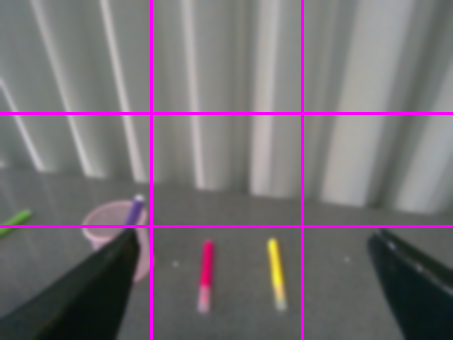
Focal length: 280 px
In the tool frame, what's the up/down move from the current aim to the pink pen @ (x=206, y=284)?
0.289 m down.

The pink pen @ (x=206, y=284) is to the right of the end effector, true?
No.

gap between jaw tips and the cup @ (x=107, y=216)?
About 0.394 m.

